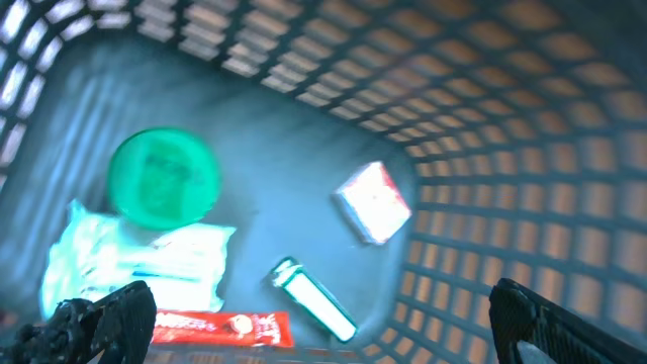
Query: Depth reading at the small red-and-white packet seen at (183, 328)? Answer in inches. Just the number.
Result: 10
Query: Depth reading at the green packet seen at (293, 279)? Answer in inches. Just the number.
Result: 11
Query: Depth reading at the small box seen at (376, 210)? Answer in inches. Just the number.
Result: 14
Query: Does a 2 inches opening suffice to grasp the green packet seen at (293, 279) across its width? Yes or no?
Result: yes
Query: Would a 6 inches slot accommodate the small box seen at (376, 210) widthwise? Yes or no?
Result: yes
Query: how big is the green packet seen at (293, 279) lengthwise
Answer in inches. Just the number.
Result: 4
